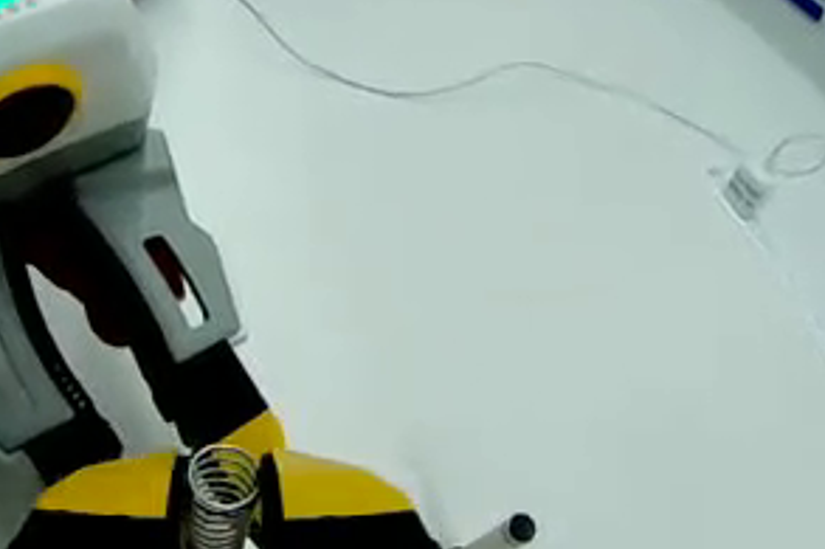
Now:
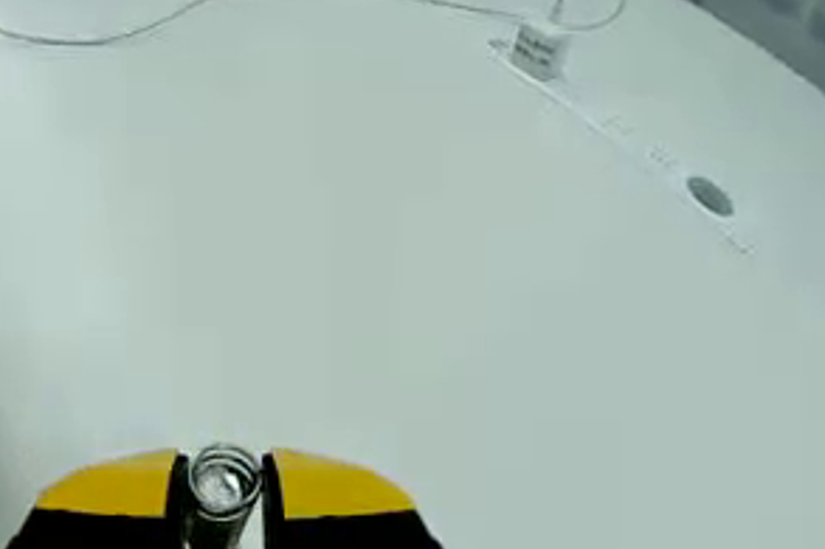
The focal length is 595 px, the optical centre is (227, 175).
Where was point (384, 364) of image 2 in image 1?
[594, 451]
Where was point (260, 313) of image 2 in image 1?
[518, 392]
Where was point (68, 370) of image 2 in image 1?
[374, 411]
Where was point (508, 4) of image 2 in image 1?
[732, 137]
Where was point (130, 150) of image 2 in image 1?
[427, 219]
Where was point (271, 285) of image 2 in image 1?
[529, 370]
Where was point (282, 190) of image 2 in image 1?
[544, 285]
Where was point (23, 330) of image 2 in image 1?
[339, 369]
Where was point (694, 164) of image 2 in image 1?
out of view
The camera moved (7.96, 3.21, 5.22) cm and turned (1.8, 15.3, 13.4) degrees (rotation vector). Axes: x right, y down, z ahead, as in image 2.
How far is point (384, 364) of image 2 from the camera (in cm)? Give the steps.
In image 1: (594, 451)
Lens distortion: too large to triangulate
Depth by eye ≈ 20.9 cm
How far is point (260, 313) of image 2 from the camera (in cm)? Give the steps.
In image 1: (518, 392)
Lens distortion: too large to triangulate
Depth by eye ≈ 22.7 cm
